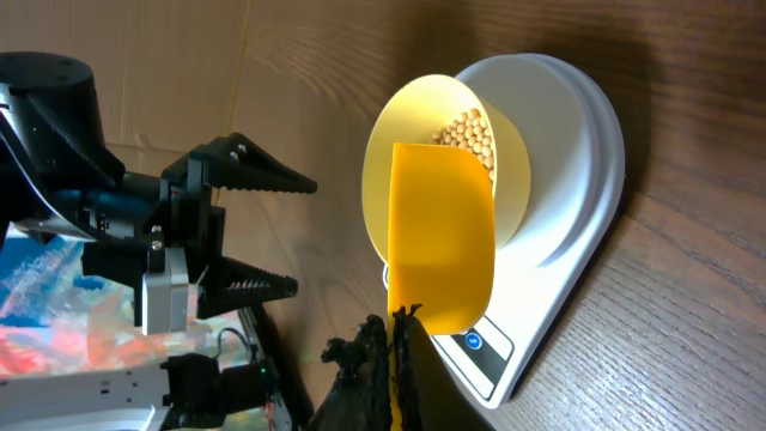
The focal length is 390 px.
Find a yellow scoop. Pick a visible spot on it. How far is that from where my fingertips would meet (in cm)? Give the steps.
Where the fingertips would meet: at (378, 356), depth ~ 9.5 cm
Yellow scoop: at (439, 204), depth ~ 11.6 cm
Forward = object depth - fingertip depth = 11.6 - 9.5 = 2.1 cm
Right of the fingertips ~ 1.8 cm
Down from the fingertips ~ -3.8 cm
Straight-line distance = sqrt(forward**2 + right**2 + down**2) = sqrt(2.1**2 + 1.8**2 + (-3.8)**2) = 4.7 cm
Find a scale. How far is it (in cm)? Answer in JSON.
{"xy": [552, 101], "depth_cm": 20.9}
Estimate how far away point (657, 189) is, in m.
0.20
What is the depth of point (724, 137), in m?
0.18
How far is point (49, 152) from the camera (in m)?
0.24
